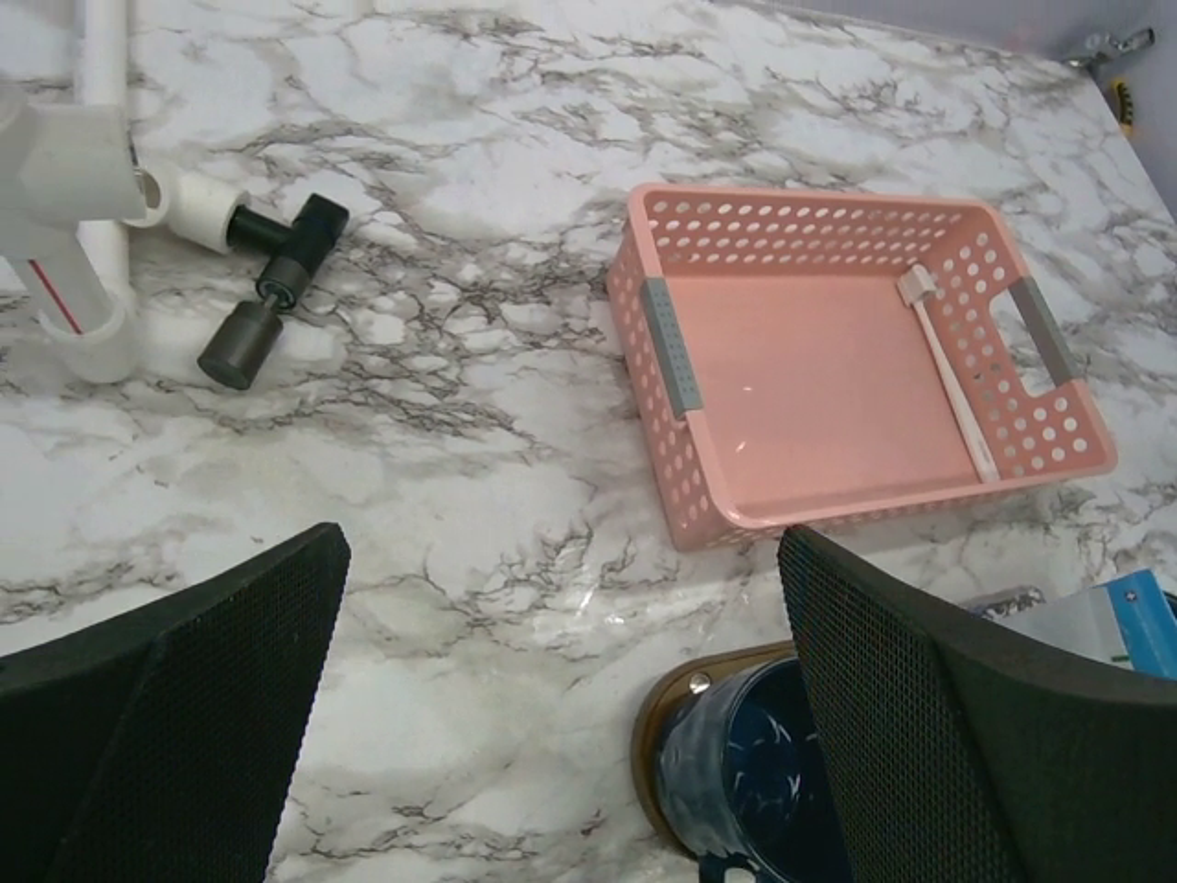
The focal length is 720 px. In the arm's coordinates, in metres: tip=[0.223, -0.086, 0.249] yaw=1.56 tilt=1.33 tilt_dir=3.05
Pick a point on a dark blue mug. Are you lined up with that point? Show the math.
Dark blue mug: pixel (745, 764)
Where the gripper would land if lowered vertically: (438, 685)
Error right in the picture: about 0.149 m
Error up in the picture: about -0.036 m
Picture right, in the arm's axes = (cos(yaw), sin(yaw)) = (cos(1.56), sin(1.56)) = (0.011, 1.000)
Picture up, in the arm's axes = (-sin(yaw), cos(yaw)) = (-1.000, 0.011)
Move = error right * picture right + error up * picture up = 0.149 * (0.011, 1.000) + (-0.036) * (-1.000, 0.011) = (0.038, 0.149) m
Goal = tip + move = (0.223, -0.086) + (0.038, 0.149) = (0.261, 0.063) m
Length of the move = sqrt(0.038^2 + 0.149^2) = 0.154 m
Lined up (within 0.02 m)? 0.154 >= 0.02, so no
